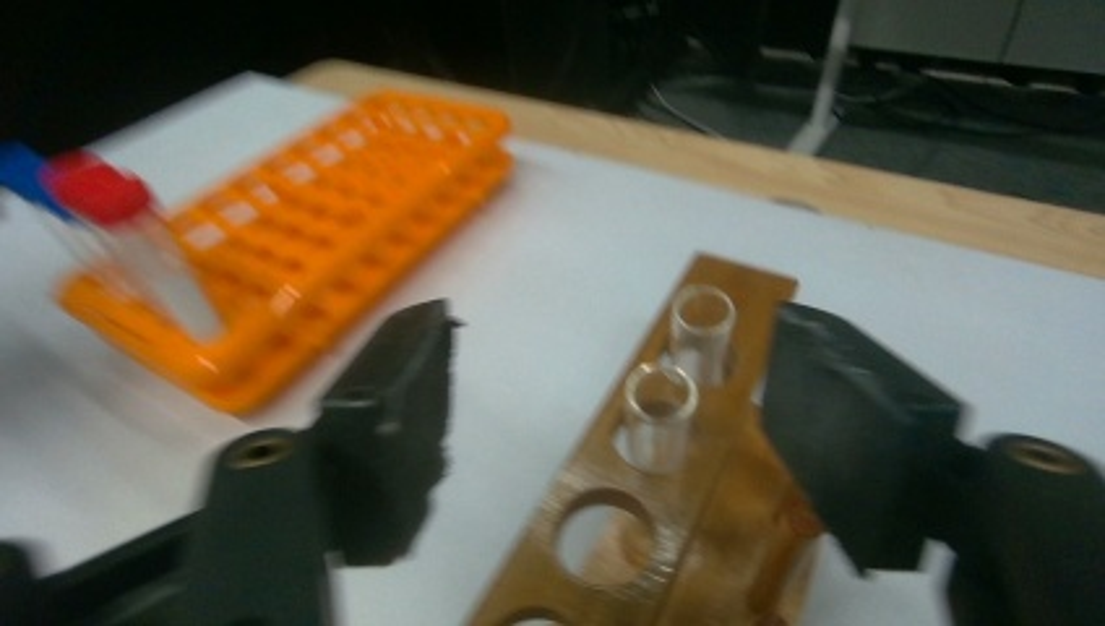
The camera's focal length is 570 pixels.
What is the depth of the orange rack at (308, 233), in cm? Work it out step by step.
True size: about 23.6 cm
Edges: (135, 359), (508, 129)
Size in the image = sqrt((508 - 135)^2 + (359 - 129)^2) = 438 px
Distance from the camera = focal length * true size / size in the image = 570 * 23.6 / 438 = 30.7 cm
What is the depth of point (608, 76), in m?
1.594
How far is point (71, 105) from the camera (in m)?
0.928
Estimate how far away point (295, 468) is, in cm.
6.3
